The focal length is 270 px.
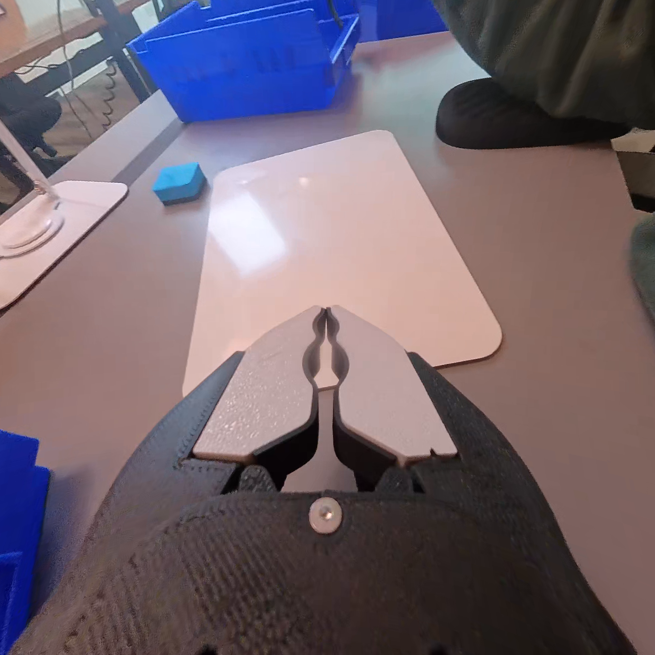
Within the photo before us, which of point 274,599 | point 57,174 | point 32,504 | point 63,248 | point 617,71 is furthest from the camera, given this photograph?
point 57,174

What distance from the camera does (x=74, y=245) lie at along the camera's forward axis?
33.5 cm

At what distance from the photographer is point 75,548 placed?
0.163m

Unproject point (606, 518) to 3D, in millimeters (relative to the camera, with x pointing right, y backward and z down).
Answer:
(133, -131, 91)

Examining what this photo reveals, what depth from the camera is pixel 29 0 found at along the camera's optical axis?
3.142 metres

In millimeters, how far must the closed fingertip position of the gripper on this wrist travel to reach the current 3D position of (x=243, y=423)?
83

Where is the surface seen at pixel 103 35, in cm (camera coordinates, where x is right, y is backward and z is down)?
(-118.0, -144.6, -153.7)

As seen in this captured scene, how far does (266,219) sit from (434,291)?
0.191 meters

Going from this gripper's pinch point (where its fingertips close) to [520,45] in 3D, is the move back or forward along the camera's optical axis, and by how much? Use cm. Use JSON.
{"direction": "forward", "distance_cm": 9.7}

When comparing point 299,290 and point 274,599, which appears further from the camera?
point 299,290

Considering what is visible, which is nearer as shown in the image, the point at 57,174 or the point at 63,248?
the point at 63,248

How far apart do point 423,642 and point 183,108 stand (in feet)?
2.079

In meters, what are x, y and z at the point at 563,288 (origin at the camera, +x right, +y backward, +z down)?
(0.168, -0.196, -0.028)

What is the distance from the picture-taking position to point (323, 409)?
18.1 cm

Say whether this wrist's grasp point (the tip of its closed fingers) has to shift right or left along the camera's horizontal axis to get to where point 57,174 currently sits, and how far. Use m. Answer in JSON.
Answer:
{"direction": "left", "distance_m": 0.444}

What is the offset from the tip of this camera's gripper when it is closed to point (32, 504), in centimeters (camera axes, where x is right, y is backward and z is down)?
(-17.6, -2.0, 11.5)

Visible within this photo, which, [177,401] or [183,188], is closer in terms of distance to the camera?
[177,401]

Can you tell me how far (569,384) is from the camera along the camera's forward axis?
16.3 centimetres

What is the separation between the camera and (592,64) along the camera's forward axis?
0.221 metres

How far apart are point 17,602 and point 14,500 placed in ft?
0.161

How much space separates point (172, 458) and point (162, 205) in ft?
1.247

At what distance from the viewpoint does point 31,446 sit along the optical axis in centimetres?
16.9

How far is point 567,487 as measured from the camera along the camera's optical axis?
0.139m

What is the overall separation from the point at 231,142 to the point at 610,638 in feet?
1.705

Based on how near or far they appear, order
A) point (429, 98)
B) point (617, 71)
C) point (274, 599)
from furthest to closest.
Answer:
1. point (429, 98)
2. point (617, 71)
3. point (274, 599)

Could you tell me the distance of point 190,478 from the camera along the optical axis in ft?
0.193

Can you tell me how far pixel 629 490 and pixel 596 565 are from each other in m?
0.040
